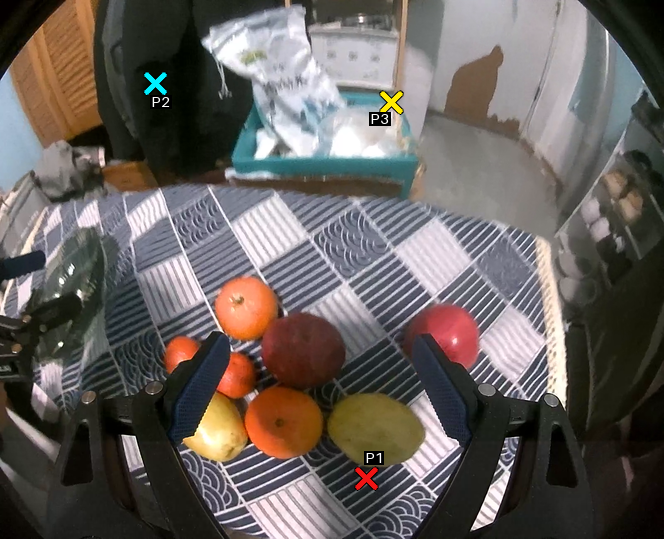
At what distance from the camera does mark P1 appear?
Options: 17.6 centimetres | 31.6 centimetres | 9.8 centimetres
17.6 centimetres
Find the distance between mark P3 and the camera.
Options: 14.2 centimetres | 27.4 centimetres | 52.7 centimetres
52.7 centimetres
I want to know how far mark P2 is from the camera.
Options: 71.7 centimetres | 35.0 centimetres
35.0 centimetres
